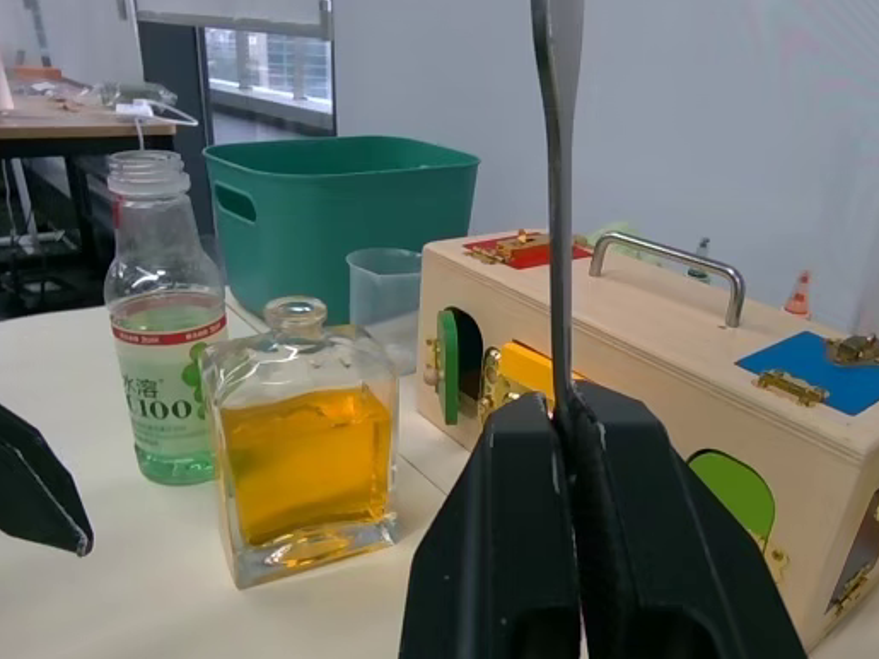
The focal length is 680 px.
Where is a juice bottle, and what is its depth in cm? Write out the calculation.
Pixel: (166, 338)
Opposite edges: (136, 158), (201, 482)
Apparent size = sqrt((201 - 136)^2 + (482 - 158)^2) = 330 px
True size: about 19.2 cm
Distance = focal length * true size / apparent size = 680 * 19.2 / 330 = 39.6 cm
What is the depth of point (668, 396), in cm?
32.8
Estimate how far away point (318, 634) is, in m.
0.321
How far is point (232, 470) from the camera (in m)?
0.317
